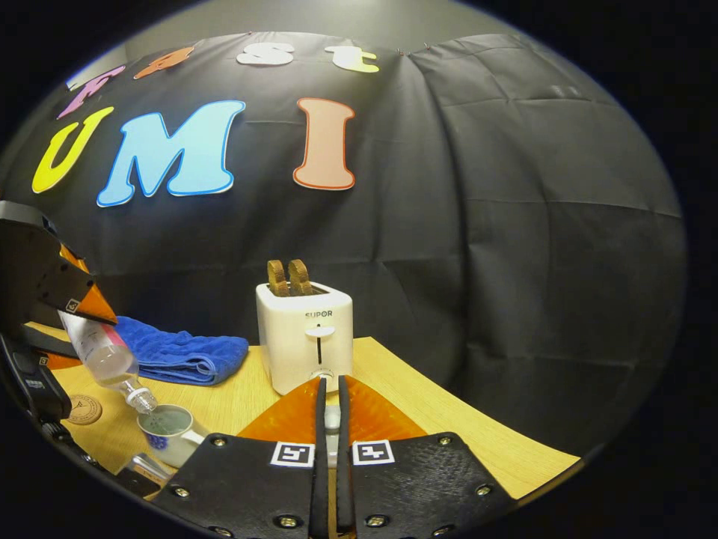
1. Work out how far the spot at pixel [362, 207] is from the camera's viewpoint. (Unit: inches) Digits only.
22.7
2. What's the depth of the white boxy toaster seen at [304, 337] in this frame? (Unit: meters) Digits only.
0.285
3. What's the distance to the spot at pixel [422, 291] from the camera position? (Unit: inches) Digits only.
22.2
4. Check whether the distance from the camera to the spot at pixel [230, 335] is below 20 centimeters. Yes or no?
No.
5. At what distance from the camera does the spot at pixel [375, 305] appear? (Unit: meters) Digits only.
0.599
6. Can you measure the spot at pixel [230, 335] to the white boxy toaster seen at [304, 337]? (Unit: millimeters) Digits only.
288
